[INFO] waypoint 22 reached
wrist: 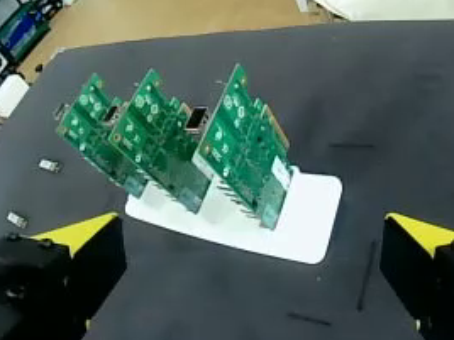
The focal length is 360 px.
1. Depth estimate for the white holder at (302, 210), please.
11.7 in
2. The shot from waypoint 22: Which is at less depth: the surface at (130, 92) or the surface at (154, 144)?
The surface at (154, 144)
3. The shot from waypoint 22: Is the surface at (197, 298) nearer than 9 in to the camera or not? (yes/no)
No
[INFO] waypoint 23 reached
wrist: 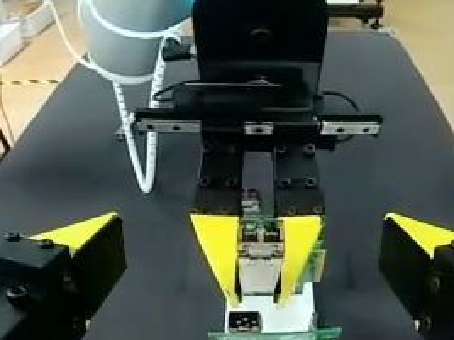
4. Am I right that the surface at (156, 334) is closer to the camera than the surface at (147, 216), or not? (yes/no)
Yes
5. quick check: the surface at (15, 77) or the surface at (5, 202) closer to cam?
The surface at (5, 202)
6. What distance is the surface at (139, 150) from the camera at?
19.4 in
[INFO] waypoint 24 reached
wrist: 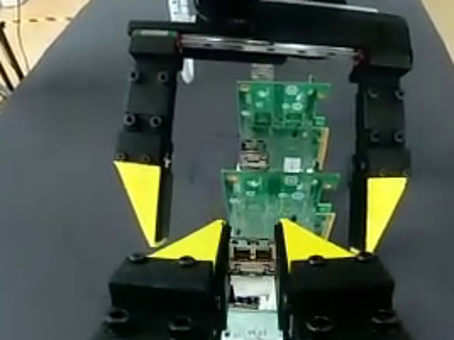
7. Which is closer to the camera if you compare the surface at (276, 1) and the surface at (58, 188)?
The surface at (276, 1)
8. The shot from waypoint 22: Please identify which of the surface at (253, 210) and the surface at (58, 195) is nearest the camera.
The surface at (253, 210)
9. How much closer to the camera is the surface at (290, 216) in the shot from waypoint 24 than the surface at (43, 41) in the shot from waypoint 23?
99.3 in
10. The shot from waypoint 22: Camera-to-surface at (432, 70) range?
12.0 in
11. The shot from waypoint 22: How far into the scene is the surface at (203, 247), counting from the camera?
13.0 in
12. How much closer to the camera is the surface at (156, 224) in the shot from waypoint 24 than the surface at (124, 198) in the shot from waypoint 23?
10.7 in
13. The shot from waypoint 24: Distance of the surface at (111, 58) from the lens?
20.6 in
